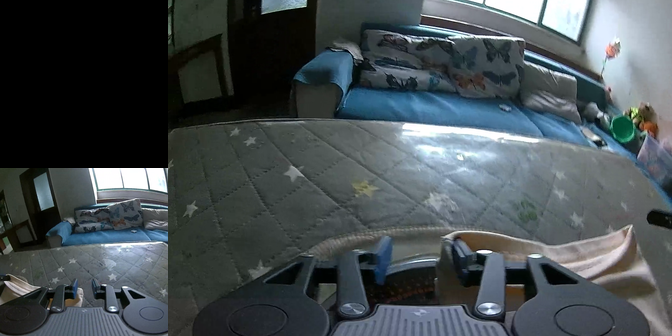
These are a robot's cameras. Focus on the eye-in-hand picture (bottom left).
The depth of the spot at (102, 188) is 2.01 m.
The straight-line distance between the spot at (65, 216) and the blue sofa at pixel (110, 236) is 1.13 m.
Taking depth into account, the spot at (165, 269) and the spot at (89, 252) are 0.26 m apart.
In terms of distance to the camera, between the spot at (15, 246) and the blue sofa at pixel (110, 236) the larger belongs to the spot at (15, 246).
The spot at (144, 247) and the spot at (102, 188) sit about 2.34 m from each other.
